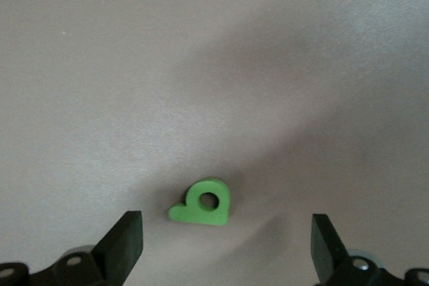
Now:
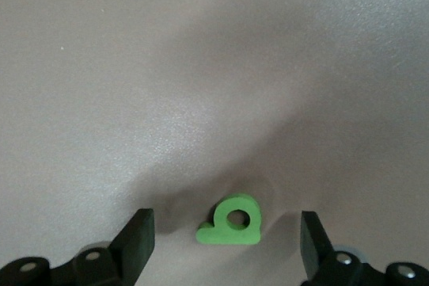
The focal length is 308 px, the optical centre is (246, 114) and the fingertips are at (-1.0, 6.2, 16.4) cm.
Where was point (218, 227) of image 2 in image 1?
[189, 207]
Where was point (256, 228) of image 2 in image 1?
[223, 211]
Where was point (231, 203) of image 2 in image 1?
[204, 185]
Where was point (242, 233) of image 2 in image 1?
[211, 214]
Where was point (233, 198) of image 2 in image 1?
[206, 181]
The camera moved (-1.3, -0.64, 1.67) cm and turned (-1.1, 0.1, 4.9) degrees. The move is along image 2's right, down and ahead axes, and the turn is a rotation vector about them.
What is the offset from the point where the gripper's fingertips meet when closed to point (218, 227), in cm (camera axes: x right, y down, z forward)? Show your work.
Match in image 1: (189, 207)
Lens distortion: small
With the camera's turn undone = (189, 207) rotated by (1.1, -0.1, -4.9) degrees = (197, 205)
Shift in y = 205 - 227 = -22 px
Pixels from centre = 205 - 114 = 91 px
Depth = (focal length · move down - pixels from centre · move ahead) / shift = (308 · (-0.64) - 91 · 1.67) / (-22) = (-197.12 - 151.97) / (-22) = -349.09 / (-22) = 15.9 cm
Right of the camera = (x - centre x) · depth / focal length = (218 - 246) · 15.9 / 308 = -1.4 cm
Down from the camera = (y - centre y) · depth / focal length = (227 - 114) · 15.9 / 308 = 5.8 cm
From the fingertips = (right, down, depth) - fingertips = (-1.4, 5.8, 15.9) - (-1.0, 6.2, 16.4) = (-0.4, -0.4, -0.5) cm
Would closing now pinch that exact spot? yes
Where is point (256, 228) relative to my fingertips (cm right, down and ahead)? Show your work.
Match in image 1: (223, 211)
Lens distortion: small
With the camera's turn undone = (223, 211) rotated by (1.1, -0.1, -4.9) degrees = (231, 206)
Shift in x = 231 - 256 = -25 px
Pixels from centre = 231 - 246 = -15 px
Depth = (focal length · move right - pixels from centre · move ahead) / shift = (308 · (-1.3) - (-15) · 1.67) / (-25) = (-400.4 - (-25.05)) / (-25) = -375.35 / (-25) = 15.0 cm
Right of the camera = (x - centre x) · depth / focal length = (256 - 246) · 15.0 / 308 = 0.5 cm
Down from the camera = (y - centre y) · depth / focal length = (228 - 114) · 15.0 / 308 = 5.6 cm
From the fingertips = (right, down, depth) - fingertips = (0.5, 5.6, 15.0) - (-1.0, 6.2, 16.4) = (1.5, -0.6, -1.4) cm
Would closing now pinch that exact spot? yes
